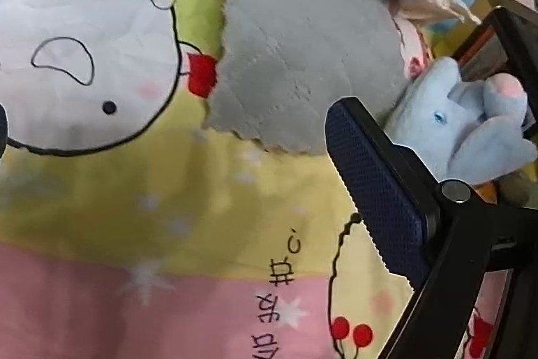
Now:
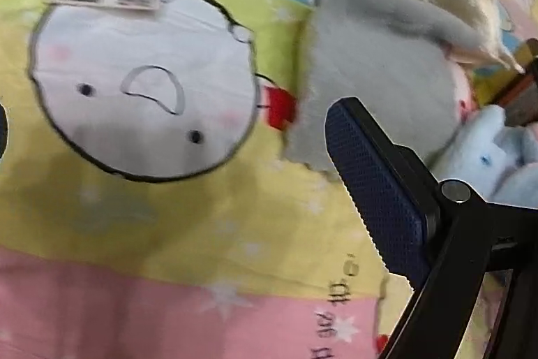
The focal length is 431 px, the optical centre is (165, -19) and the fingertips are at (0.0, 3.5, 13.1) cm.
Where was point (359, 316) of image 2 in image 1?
[306, 298]
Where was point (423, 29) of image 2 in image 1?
out of view
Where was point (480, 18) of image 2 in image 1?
out of view
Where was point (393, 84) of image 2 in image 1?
[324, 40]
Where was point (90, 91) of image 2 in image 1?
out of view
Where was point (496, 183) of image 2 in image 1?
[455, 142]
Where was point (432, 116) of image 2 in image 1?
[374, 74]
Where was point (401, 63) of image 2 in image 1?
[334, 18]
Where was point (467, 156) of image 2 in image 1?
[417, 114]
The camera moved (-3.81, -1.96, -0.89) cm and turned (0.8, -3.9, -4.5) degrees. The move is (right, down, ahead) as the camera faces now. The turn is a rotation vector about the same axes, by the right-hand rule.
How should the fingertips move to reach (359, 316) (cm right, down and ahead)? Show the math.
Same point in image 1: (306, 298)
Lens distortion: too large to triangulate
Depth ≈ 16.8 cm
Right of the camera ≈ 10.9 cm
Down from the camera ≈ 18.8 cm
Offset = (right, down, depth) - fingertips = (10.9, 18.8, 16.8) - (0.0, 3.5, 13.1) = (10.9, 15.3, 3.7) cm
Between the fingers? no
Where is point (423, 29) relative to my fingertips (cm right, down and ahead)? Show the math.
Same point in image 1: out of view, so can't triangulate
Depth ≈ 25.6 cm
Right of the camera ≈ 17.7 cm
Down from the camera ≈ 3.3 cm
Offset = (right, down, depth) - fingertips = (17.7, 3.3, 25.6) - (0.0, 3.5, 13.1) = (17.7, -0.2, 12.5) cm
Between the fingers? no
